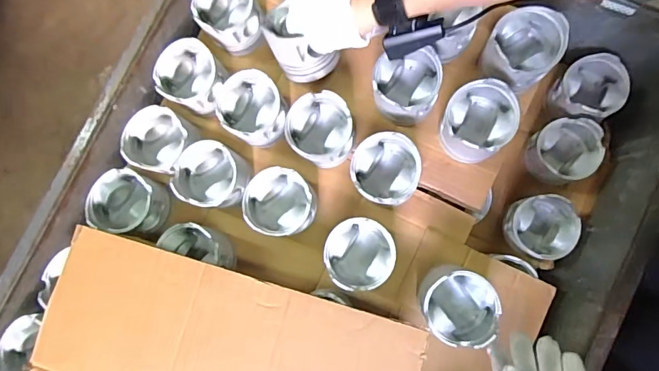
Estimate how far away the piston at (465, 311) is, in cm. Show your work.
Opposite edges: (456, 265), (456, 347)
True span: about 10.8 cm
Span in pixels = 347 - 265 = 82 px
Focal length: about 420 px
Depth = focal length * true span / span in pixels = 420 * 10.8 / 82 = 55.3 cm
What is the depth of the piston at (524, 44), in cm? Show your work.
Opposite edges: (560, 12), (514, 92)
True span: about 12.3 cm
Span in pixels = sqrt((560 - 514)^2 + (92 - 12)^2) = 92 px
Depth = focal length * true span / span in pixels = 420 * 12.3 / 92 = 56.2 cm
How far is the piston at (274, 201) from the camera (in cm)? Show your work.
Opposite edges: (241, 203), (317, 203)
True span: about 10.8 cm
Span in pixels = 317 - 241 = 76 px
Depth = focal length * true span / span in pixels = 420 * 10.8 / 76 = 59.7 cm
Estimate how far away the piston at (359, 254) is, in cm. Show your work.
Opposite edges: (359, 217), (359, 291)
True span: about 10.2 cm
Span in pixels = 291 - 217 = 74 px
Depth = focal length * true span / span in pixels = 420 * 10.2 / 74 = 57.9 cm
